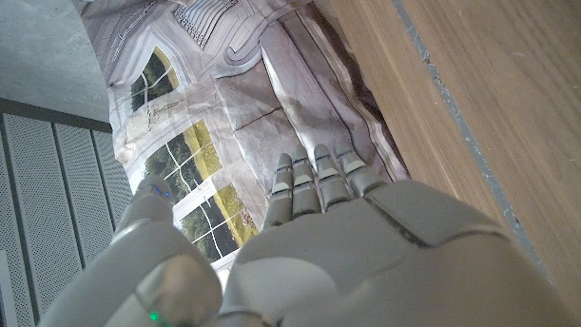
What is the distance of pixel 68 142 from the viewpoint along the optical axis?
1207 millimetres

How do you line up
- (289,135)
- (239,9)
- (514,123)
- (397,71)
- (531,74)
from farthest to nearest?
(239,9) → (289,135) → (397,71) → (514,123) → (531,74)

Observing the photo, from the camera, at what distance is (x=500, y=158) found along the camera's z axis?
0.230 meters

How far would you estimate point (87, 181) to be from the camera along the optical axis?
1213 millimetres

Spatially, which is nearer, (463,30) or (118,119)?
(463,30)

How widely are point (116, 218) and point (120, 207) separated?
65 millimetres

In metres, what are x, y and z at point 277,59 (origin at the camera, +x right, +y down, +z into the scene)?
(-0.037, -0.265, 0.591)

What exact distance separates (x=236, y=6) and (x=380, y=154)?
0.550 m

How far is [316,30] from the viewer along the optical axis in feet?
1.874

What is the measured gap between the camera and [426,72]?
29.7cm

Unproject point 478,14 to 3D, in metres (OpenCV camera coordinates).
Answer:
(0.165, -0.120, 0.191)

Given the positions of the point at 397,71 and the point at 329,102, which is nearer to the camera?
the point at 397,71

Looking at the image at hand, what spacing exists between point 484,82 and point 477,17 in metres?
0.055

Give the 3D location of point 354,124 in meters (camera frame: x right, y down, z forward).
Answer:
(0.164, -0.094, 0.556)

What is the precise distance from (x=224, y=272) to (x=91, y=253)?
1034mm

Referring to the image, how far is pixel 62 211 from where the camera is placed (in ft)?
3.476

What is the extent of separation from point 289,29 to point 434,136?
0.433 metres

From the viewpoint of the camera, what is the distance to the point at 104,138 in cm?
137.6

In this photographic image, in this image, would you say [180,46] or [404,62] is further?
[180,46]

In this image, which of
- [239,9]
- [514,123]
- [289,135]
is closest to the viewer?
[514,123]

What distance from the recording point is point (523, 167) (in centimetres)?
20.8

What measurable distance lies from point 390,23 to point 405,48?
4.9 centimetres

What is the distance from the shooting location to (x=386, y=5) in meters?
0.328
